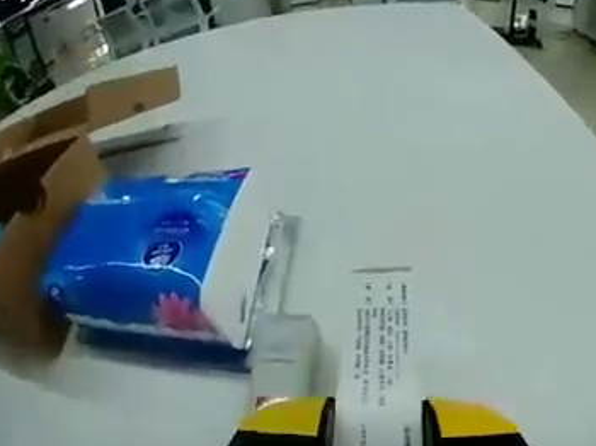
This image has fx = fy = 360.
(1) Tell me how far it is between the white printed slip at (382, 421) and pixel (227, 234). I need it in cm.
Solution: Just about 12.0cm.
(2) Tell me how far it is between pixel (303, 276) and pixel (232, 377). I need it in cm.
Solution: Just about 7.9cm.
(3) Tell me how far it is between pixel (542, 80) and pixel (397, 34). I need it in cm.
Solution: Just about 28.4cm.
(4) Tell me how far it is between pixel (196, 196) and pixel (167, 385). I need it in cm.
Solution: Just about 11.5cm.
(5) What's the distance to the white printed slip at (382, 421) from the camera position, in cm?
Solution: The depth is 8.8cm.
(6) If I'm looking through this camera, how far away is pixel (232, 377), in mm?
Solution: It's about 191mm away.
